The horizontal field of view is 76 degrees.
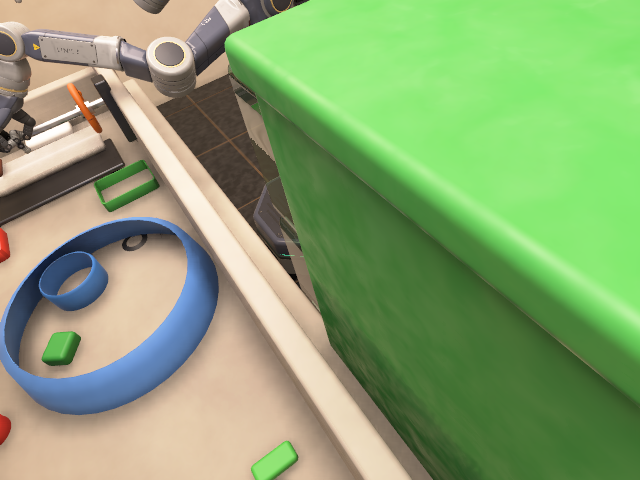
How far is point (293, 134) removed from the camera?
0.979 feet

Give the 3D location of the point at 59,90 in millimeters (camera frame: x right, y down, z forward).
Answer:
(-747, -429, 1176)

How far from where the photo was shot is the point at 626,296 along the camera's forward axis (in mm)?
126

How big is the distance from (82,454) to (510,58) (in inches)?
28.46

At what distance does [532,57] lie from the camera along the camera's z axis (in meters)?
0.218

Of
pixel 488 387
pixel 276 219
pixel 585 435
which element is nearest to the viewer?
pixel 585 435

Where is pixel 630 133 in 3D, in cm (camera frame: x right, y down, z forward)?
(12.9, -4.4, 17.1)

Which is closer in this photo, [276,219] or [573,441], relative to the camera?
[573,441]

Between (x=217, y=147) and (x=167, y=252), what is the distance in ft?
6.113

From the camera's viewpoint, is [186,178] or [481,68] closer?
[481,68]

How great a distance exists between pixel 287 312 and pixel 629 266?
376 mm

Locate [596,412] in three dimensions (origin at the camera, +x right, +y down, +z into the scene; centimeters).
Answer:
(11.3, 7.0, 16.7)

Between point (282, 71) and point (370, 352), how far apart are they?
0.313m

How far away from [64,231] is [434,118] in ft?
3.180

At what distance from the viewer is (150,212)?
926 mm

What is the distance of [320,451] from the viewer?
0.558 meters

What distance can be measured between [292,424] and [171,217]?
0.532 meters

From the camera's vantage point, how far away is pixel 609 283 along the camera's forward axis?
0.426ft

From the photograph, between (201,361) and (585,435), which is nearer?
(585,435)

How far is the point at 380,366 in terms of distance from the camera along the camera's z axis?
446 mm

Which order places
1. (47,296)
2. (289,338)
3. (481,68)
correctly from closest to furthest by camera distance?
1. (481,68)
2. (289,338)
3. (47,296)

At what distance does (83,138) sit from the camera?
1161mm

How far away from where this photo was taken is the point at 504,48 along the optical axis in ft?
0.748
